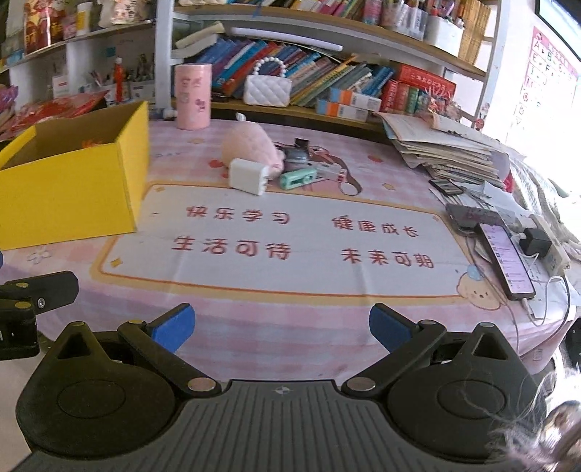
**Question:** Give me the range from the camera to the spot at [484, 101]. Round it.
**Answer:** 58 cm.

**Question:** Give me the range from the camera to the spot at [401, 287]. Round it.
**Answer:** 30 cm.

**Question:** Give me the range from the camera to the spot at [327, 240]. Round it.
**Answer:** 34 cm.

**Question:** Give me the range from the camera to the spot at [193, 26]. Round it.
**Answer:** 70 cm.

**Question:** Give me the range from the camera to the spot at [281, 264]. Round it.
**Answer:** 30 cm.

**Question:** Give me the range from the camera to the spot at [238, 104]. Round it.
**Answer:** 68 cm.

